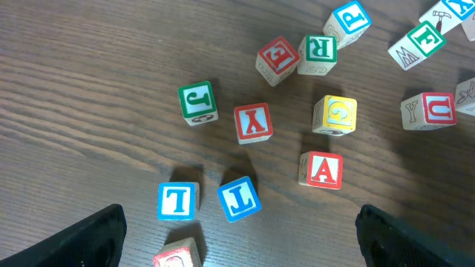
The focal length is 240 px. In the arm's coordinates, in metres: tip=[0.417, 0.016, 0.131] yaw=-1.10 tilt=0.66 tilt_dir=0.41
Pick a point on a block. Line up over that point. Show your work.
Block: at (236, 193)
Where the gripper would land: (231, 200)
Gap right in the picture ≈ 0.004 m
Gap up in the picture ≈ 0.006 m
Picture right, in the arm's axes = (cos(yaw), sin(yaw)) = (cos(-1.10), sin(-1.10)) = (0.454, -0.891)
Picture up, in the arm's axes = (-sin(yaw), cos(yaw)) = (0.891, 0.454)
Move = gap right × picture right + gap up × picture up = 0.004 × (0.454, -0.891) + 0.006 × (0.891, 0.454) = (0.007, -0.001) m
Goal = tip + move = (0.417, 0.016) + (0.007, -0.001) = (0.424, 0.015) m
Length of the move = √(0.007² + (-0.001)²) = 0.007 m
Lined up before moving (within 0.02 m)? 0.007 < 0.02, so yes
